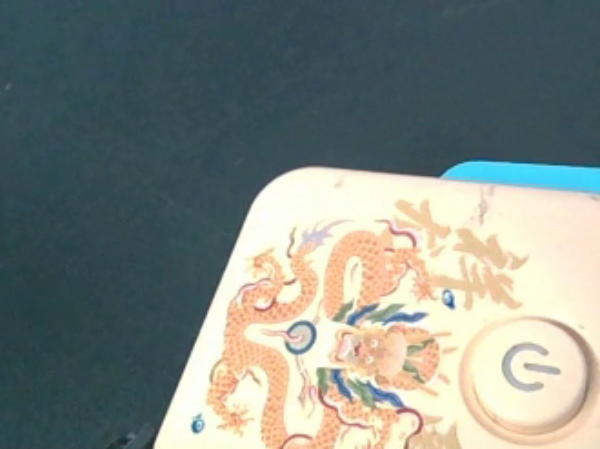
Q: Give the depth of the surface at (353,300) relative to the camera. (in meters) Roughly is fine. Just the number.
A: 0.09
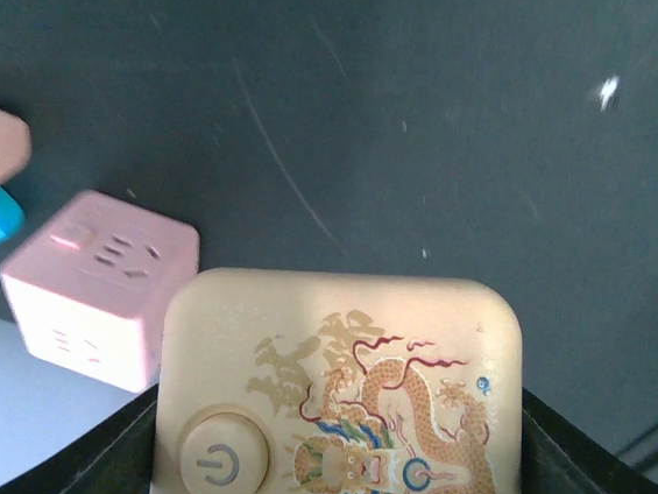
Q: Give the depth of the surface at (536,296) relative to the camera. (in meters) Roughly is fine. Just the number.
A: 0.20
